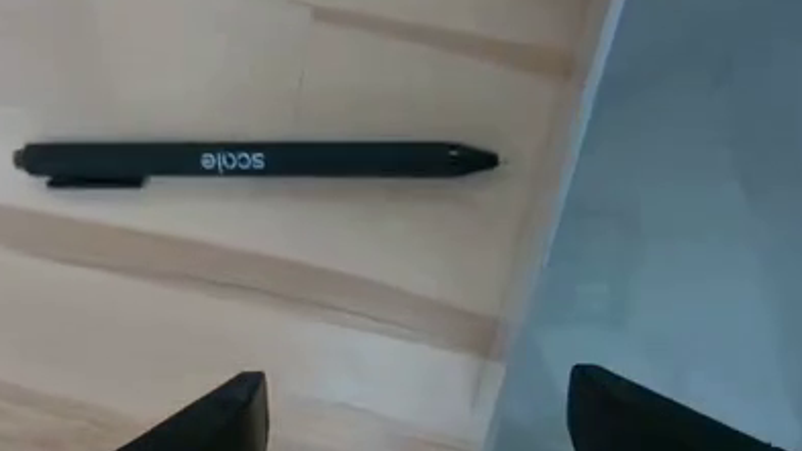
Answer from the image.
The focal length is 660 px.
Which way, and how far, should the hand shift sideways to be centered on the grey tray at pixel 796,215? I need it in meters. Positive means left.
-0.112

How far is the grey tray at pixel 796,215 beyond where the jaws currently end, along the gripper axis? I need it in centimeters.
8.0

